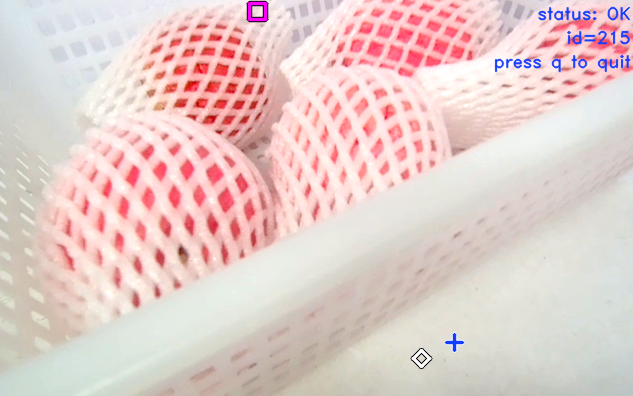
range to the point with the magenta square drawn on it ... 25 centimetres
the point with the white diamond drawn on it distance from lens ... 17 centimetres
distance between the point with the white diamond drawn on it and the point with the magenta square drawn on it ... 19 centimetres
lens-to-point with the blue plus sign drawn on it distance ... 17 centimetres
